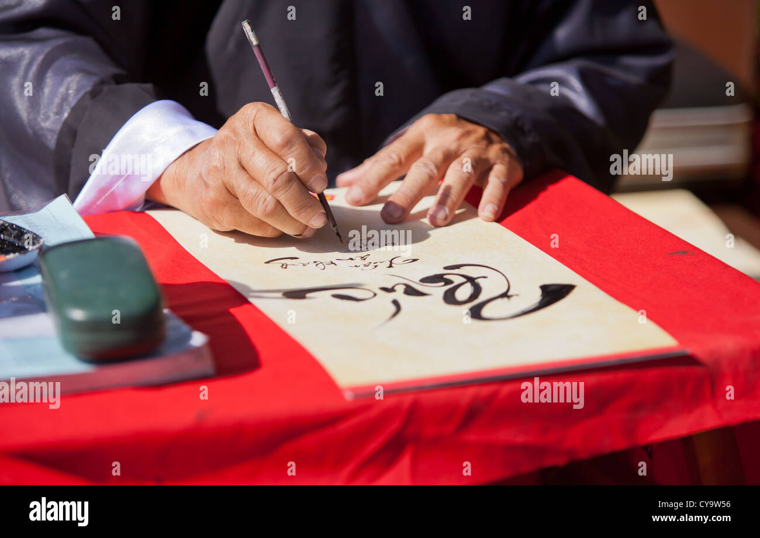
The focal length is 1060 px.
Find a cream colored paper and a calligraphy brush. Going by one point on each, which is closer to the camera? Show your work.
Cream colored paper: at (418, 317), depth ≈ 56.9 cm
Calligraphy brush: at (282, 106), depth ≈ 72.3 cm
Comparison: 56.9 < 72.3
Closer: cream colored paper
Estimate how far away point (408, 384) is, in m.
0.510
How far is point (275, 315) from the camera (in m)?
0.573
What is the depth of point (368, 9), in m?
0.895
